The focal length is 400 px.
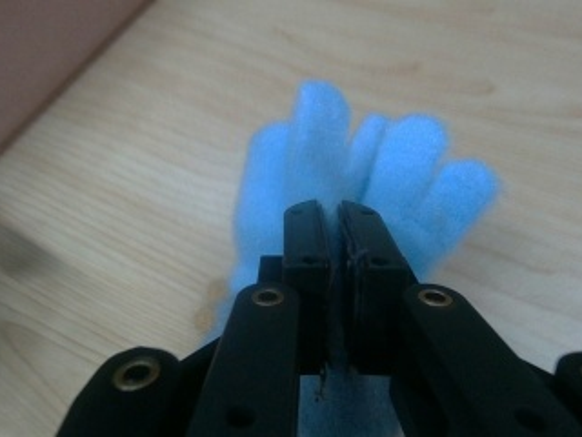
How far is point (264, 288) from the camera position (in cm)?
7.6

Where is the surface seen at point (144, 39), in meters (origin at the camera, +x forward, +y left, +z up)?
(0.268, 0.100, 0.123)

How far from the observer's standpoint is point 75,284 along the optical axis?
0.611 feet

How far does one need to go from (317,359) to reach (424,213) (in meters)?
0.08

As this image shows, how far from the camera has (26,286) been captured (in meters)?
0.19

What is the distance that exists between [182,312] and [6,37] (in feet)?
0.58

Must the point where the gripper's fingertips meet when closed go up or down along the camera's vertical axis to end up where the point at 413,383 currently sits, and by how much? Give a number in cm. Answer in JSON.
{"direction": "down", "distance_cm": 2.3}

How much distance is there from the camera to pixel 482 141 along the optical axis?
198mm

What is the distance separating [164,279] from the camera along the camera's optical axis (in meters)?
0.18

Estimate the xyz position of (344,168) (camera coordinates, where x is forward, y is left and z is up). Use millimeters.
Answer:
(152, -21, 19)

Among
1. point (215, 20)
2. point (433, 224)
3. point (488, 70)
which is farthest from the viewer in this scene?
point (215, 20)

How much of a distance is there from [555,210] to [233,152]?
0.16m

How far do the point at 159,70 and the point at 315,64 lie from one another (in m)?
0.10

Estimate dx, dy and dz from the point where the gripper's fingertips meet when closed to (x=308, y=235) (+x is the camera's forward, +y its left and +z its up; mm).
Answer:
(-21, 4, 2)

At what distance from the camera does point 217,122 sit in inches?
8.83

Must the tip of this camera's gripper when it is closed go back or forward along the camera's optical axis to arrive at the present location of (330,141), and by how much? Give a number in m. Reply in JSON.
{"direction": "forward", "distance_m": 0.045}

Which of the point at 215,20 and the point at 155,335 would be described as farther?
the point at 215,20

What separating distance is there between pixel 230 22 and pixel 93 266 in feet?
0.60

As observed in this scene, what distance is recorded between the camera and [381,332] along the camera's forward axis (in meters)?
0.08

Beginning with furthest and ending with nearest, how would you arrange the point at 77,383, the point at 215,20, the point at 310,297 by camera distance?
the point at 215,20, the point at 77,383, the point at 310,297

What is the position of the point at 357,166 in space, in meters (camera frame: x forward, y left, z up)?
(0.152, -0.026, 0.020)

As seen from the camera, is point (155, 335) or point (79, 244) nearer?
point (155, 335)

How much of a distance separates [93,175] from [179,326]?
10.3cm

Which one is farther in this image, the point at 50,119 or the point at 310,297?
the point at 50,119

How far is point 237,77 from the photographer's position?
0.788ft

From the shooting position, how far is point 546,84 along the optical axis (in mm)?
211

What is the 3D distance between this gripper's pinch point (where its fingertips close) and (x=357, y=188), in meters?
0.04
